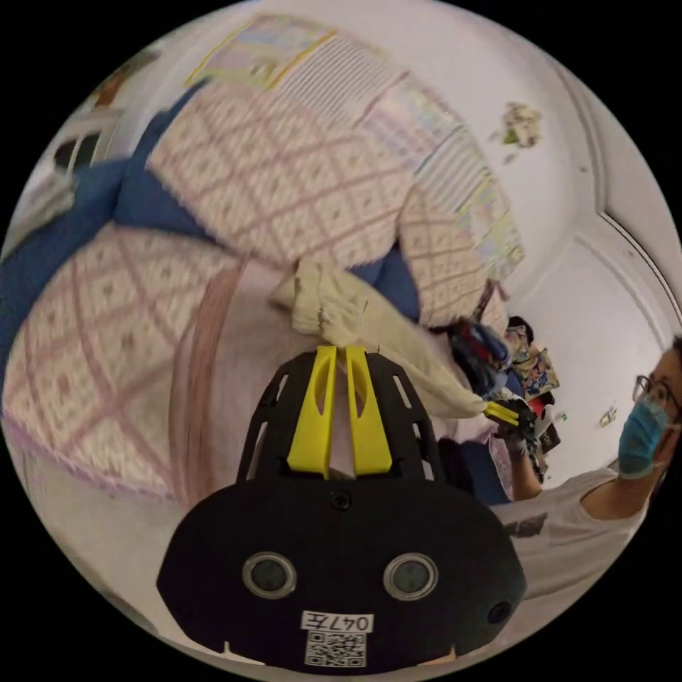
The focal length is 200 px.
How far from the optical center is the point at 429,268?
126.7 centimetres

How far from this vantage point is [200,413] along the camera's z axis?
33.3cm

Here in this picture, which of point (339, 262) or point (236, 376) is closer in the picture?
point (236, 376)

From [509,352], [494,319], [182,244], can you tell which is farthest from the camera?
[494,319]

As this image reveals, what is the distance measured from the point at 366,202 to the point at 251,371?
3.140ft

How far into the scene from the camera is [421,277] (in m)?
1.265

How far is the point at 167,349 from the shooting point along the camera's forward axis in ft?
1.199

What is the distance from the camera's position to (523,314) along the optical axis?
296.0cm

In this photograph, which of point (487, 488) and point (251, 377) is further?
point (487, 488)

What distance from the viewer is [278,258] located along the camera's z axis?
807mm

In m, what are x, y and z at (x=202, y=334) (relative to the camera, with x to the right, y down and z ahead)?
(-0.365, -0.031, 0.439)

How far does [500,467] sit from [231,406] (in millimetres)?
2430

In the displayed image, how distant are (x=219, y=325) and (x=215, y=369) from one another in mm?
144

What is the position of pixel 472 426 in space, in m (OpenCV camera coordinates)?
(0.867, 0.538, 1.130)

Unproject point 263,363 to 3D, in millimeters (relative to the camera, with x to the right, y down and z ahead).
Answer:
(-218, 43, 509)

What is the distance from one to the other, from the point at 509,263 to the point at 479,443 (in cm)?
266.7

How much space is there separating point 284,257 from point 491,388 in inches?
62.34

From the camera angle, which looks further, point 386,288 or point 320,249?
point 386,288

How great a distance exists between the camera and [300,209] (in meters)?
0.733

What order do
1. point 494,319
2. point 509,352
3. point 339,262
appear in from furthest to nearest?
point 494,319
point 509,352
point 339,262

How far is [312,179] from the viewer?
27.23 inches

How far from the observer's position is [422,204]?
3.481 ft

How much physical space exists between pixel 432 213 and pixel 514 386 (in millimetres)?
2995
